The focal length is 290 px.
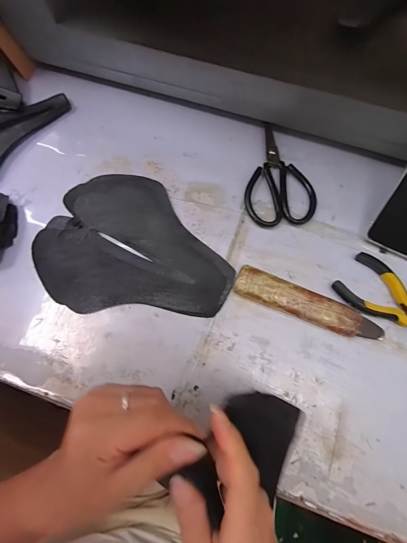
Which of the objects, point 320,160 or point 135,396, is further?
point 320,160

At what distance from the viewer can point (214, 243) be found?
40.7 cm

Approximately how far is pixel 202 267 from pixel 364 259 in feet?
0.71

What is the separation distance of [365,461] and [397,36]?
1.916 feet

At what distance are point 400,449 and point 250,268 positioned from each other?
268 mm

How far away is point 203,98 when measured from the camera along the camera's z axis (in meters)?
0.45

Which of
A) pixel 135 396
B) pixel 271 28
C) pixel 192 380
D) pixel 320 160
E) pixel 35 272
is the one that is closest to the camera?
pixel 135 396

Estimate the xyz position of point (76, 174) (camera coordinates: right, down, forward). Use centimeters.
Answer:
(-19.3, -14.7, 43.9)

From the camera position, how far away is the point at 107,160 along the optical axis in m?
0.45

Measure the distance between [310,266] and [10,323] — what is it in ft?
1.34

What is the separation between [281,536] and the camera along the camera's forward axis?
0.97m

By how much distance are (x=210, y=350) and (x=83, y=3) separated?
1.956ft

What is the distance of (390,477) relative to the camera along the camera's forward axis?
1.059 feet

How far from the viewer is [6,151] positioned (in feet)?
1.46

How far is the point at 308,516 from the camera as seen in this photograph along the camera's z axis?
0.98 meters

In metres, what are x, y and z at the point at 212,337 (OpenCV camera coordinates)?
(0.012, 0.084, 0.371)

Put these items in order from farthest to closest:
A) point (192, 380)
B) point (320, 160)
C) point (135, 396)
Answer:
point (320, 160) > point (192, 380) > point (135, 396)

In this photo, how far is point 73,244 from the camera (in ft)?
1.32

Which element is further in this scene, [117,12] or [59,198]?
[117,12]

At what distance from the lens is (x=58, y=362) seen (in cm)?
36.7

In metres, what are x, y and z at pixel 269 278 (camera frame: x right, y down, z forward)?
(0.085, 0.009, 0.374)

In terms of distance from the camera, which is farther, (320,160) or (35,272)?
(320,160)

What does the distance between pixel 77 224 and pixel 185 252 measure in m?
0.16
